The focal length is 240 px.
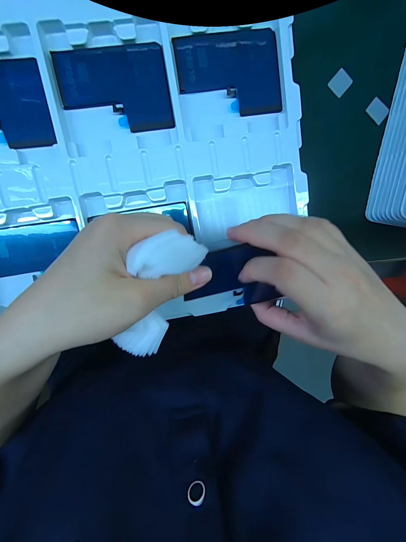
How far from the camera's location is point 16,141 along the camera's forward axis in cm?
20.1

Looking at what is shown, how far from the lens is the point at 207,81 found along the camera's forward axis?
0.684ft

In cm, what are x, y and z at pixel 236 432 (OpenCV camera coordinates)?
(2.5, 12.0, 17.7)

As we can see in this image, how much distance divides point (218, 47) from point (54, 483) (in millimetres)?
347

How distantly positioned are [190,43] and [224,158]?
3.85 inches

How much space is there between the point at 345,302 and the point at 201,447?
141mm

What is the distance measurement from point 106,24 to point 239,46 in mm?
110

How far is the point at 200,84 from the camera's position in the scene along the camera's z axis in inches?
8.19

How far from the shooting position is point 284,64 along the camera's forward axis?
8.12 inches

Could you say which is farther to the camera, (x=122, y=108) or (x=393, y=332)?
(x=122, y=108)

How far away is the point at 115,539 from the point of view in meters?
0.13

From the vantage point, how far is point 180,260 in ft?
0.44

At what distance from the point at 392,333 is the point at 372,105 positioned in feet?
0.85

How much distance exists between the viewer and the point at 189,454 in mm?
165

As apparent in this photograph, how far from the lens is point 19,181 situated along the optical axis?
7.84 inches

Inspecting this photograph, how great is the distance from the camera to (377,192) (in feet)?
0.90

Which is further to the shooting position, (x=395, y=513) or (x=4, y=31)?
(x=4, y=31)

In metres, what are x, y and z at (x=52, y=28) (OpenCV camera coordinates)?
(-0.121, -0.194, 0.190)

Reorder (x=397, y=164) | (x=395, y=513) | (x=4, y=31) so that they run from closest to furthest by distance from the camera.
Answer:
(x=395, y=513) < (x=4, y=31) < (x=397, y=164)

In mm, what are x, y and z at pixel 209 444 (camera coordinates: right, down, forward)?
(5, 125, 171)

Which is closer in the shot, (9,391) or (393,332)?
(9,391)

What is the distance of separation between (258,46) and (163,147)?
0.394 feet

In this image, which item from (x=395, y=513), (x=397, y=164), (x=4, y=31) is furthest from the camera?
(x=397, y=164)
